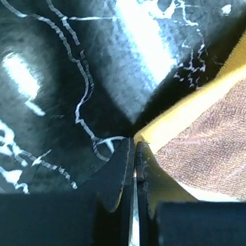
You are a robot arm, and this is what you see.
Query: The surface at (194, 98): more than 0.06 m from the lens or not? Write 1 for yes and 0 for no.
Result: 1
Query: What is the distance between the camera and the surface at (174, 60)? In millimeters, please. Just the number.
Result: 142
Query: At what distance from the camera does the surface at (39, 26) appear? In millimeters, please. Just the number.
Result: 127
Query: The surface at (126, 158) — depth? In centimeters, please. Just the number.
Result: 11.7
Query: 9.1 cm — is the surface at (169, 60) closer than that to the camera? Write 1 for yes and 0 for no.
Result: 0
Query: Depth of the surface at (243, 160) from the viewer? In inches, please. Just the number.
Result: 6.6
